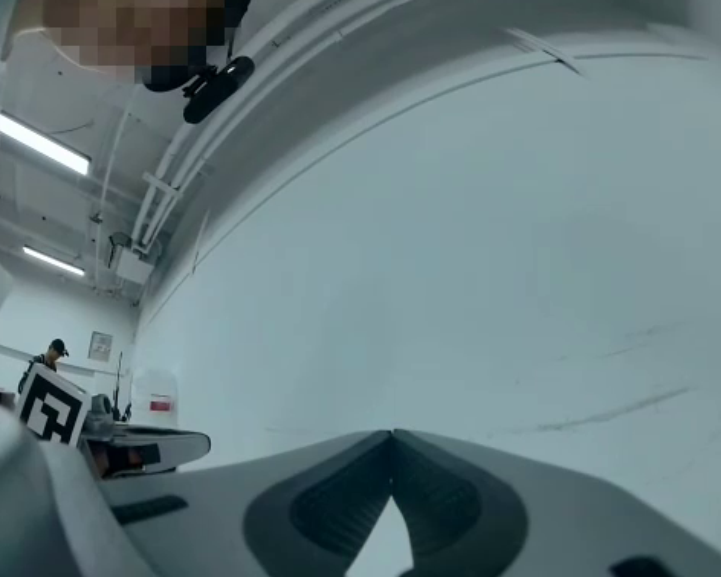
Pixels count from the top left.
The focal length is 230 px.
Question: Is the camera more than 31cm away from the point at [550, 147]? (Y/N)
Answer: Y

Question: Find the depth of the point at [504, 200]. Give it in centimeters.
Answer: 44.3cm

Question: Estimate how far the point at [226, 344] lies from the point at [213, 180] in the physical scene. Give it in centimeters.
Answer: 216.9cm

